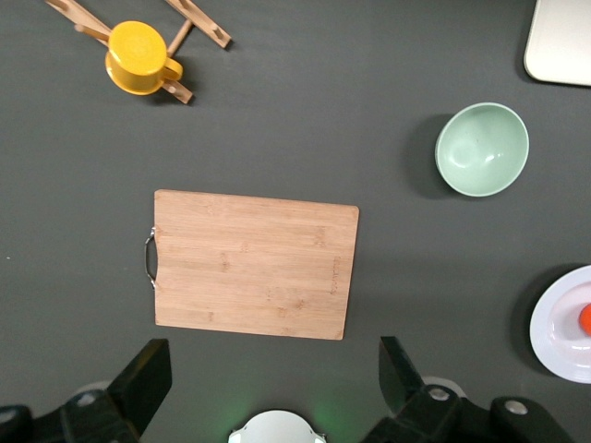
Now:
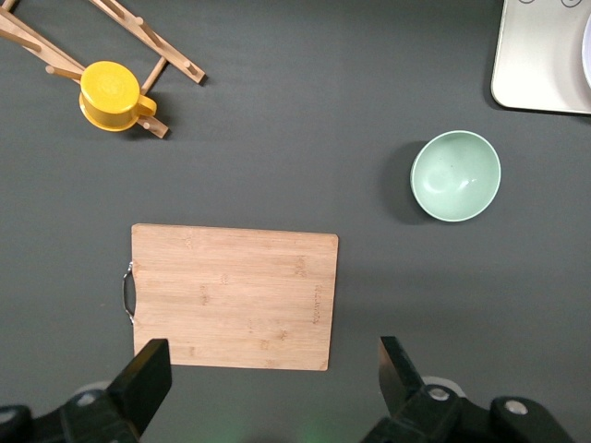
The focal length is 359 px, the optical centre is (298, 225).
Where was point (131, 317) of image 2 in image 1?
[153, 281]
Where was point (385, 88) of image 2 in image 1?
[414, 57]
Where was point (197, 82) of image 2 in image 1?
[222, 47]
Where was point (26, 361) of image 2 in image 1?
[52, 319]
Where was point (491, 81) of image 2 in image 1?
[525, 52]
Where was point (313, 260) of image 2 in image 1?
[333, 231]
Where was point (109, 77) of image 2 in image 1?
[137, 37]
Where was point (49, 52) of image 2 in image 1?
[75, 10]
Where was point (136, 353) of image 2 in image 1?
[156, 316]
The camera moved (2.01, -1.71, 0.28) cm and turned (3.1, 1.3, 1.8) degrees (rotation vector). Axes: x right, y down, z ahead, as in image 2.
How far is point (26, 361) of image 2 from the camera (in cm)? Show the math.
Same point in image 1: (52, 319)
Lens distortion: small
Without the rotation = (52, 319) rotated by (-3.1, -1.3, -1.8) degrees = (39, 350)
Disparity in x = 39 - 26 = 13 px
Pixels from centre = 39 - 298 = -259 px
Depth = (focal length · move right - pixels from centre · move ahead) / disparity = (359 · 2.01 - (-259) · 0.28) / 13 = (721.59 - (-72.52)) / 13 = 794.11 / 13 = 61.1 cm
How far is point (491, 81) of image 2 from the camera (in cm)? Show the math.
Same point in image 1: (525, 52)
Lens distortion: small
Without the rotation = (525, 52) rotated by (-3.1, -1.3, -1.8) degrees = (503, 71)
Disparity in x = 503 - 491 = 12 px
Pixels from centre = 503 - 298 = 205 px
Depth = (focal length · move right - pixels from centre · move ahead) / disparity = (359 · 2.01 - 205 · 0.28) / 12 = (721.59 - 57.4) / 12 = 664.19 / 12 = 55.3 cm
